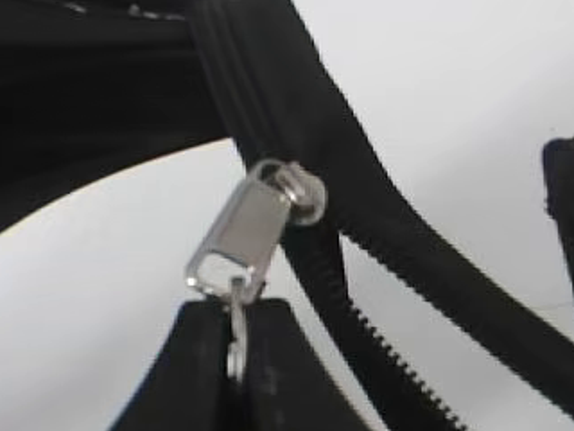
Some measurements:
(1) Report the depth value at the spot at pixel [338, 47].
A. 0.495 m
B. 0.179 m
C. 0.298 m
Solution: A
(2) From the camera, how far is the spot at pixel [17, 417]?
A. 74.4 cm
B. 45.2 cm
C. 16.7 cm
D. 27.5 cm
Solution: B
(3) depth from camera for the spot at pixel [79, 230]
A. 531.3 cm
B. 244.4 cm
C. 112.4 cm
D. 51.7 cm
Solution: D
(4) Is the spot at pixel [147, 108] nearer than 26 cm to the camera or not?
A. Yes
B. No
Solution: A
